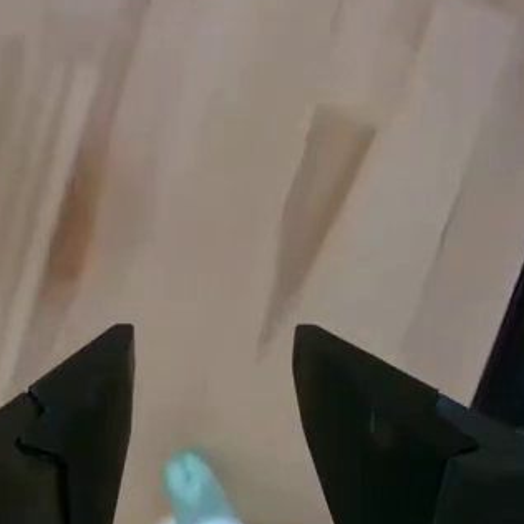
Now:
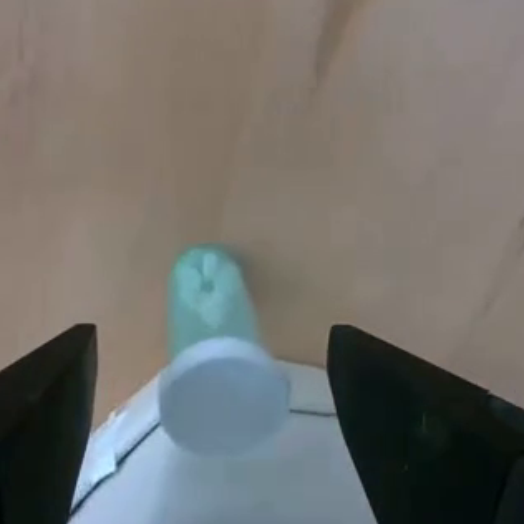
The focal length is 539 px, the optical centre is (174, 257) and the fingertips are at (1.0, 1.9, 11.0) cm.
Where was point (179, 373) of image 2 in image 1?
out of view
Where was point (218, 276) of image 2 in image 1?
[195, 469]
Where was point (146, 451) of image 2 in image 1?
out of view
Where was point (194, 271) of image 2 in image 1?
[179, 465]
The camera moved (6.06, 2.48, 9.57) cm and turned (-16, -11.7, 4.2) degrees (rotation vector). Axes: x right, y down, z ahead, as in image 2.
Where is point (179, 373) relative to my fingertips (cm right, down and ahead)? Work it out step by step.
Match in image 1: out of view, so can't triangulate
Depth ~ 12.3 cm
Right of the camera = (x - centre x) * depth / focal length = (179 - 174) * 12.3 / 539 = 0.1 cm
Down from the camera = (y - centre y) * depth / focal length = (373 - 257) * 12.3 / 539 = 2.6 cm
Offset = (right, down, depth) - fingertips = (0.1, 2.6, 12.3) - (1.0, 1.9, 11.0) = (-0.9, 0.7, 1.3) cm
Between the fingers? maybe
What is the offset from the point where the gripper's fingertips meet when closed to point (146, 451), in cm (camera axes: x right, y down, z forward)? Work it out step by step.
Match in image 1: out of view, so can't triangulate
Depth ~ 16.3 cm
Right of the camera = (x - centre x) * depth / focal length = (146 - 174) * 16.3 / 539 = -0.8 cm
Down from the camera = (y - centre y) * depth / focal length = (451 - 257) * 16.3 / 539 = 5.9 cm
Offset = (right, down, depth) - fingertips = (-0.8, 5.9, 16.3) - (1.0, 1.9, 11.0) = (-1.8, 4.0, 5.3) cm
Between the fingers? no
